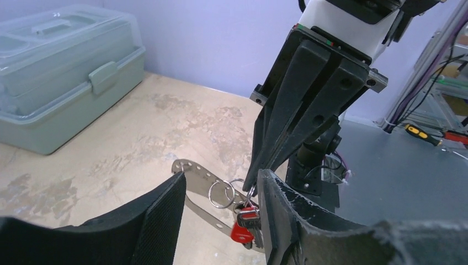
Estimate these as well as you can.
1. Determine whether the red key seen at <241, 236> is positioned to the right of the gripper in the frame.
yep
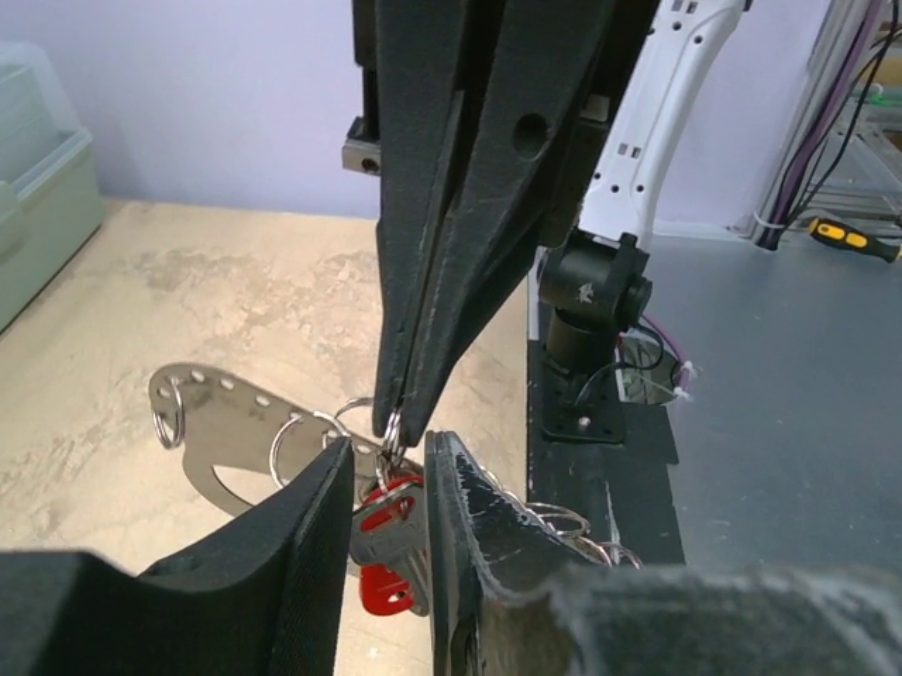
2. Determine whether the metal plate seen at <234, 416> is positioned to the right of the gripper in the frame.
nope
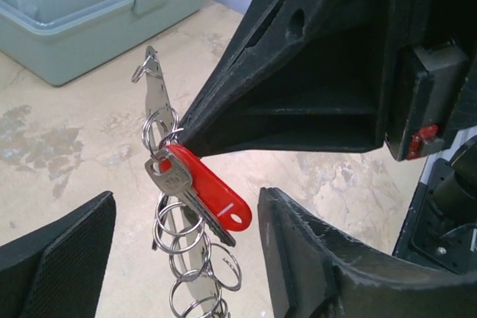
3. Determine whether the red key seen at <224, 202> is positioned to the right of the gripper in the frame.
yep
